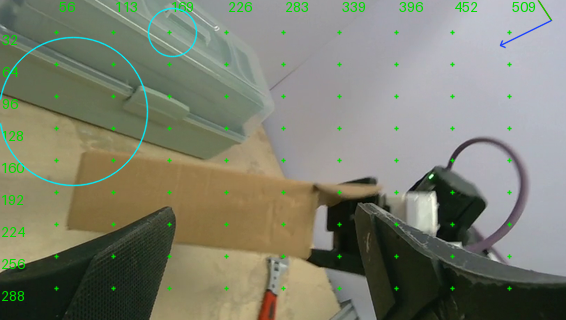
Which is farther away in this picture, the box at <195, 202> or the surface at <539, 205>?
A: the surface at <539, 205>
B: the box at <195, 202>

A: the surface at <539, 205>

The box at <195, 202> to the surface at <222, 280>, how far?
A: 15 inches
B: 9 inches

A: 15 inches

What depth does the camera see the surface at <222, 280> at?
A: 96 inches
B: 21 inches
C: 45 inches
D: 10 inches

B: 21 inches

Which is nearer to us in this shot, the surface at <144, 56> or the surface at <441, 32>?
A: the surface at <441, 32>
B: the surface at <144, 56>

B: the surface at <144, 56>

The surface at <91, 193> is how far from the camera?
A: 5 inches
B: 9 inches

B: 9 inches

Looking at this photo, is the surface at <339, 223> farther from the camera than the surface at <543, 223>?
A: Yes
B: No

B: No

